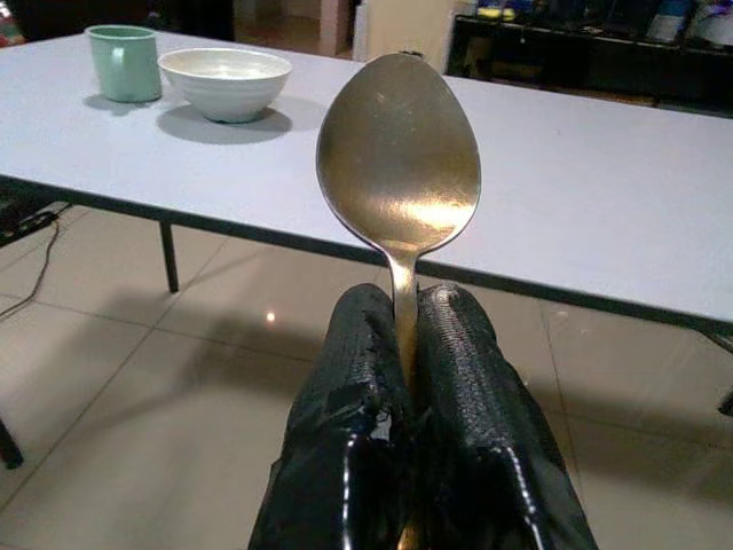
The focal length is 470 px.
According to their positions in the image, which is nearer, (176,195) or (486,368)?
(486,368)

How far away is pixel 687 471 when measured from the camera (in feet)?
3.078

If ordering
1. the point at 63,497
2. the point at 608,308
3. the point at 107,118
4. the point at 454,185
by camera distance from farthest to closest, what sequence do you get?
the point at 63,497 → the point at 107,118 → the point at 608,308 → the point at 454,185

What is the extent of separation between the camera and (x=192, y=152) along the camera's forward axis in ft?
1.532

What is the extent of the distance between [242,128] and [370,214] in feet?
1.512

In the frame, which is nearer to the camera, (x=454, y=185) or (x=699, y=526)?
(x=454, y=185)

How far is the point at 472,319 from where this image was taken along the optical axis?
82 millimetres

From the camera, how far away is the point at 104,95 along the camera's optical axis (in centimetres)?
57.9

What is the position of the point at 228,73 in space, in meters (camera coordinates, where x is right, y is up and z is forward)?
(-0.176, 0.257, 0.604)

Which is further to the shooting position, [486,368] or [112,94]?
[112,94]

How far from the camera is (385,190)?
4.75 inches

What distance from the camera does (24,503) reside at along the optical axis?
0.803m

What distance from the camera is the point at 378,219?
0.391 ft

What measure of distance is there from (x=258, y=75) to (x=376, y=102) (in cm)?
53.8

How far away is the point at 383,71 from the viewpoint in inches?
5.05

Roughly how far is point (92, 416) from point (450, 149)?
3.351ft

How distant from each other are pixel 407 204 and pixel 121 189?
34.6cm

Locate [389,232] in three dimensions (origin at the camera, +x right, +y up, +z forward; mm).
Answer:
(6, 10, 118)

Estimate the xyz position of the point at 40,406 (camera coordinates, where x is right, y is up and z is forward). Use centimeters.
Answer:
(-64.3, -26.7, 92.9)

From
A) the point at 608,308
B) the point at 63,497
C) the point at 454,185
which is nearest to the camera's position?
the point at 454,185

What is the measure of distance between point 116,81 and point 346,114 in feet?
1.815

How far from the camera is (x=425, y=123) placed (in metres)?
0.126
